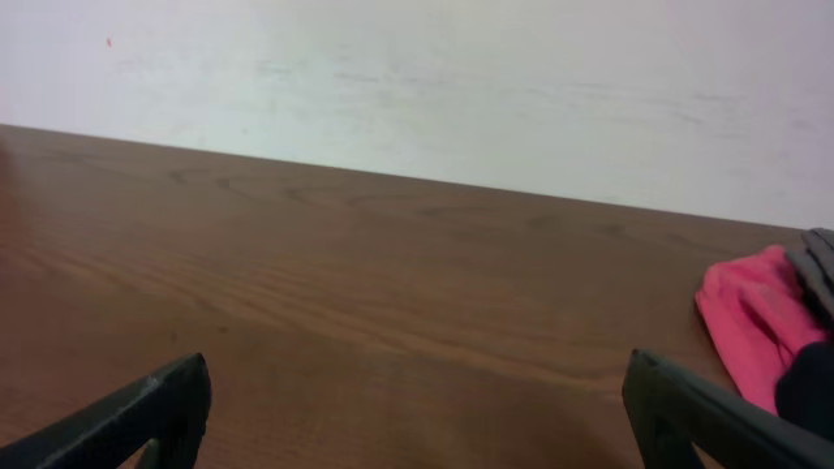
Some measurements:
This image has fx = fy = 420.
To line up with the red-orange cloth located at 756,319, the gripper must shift right.
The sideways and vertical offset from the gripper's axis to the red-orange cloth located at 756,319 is 29.5 cm to the right and 14.7 cm down.
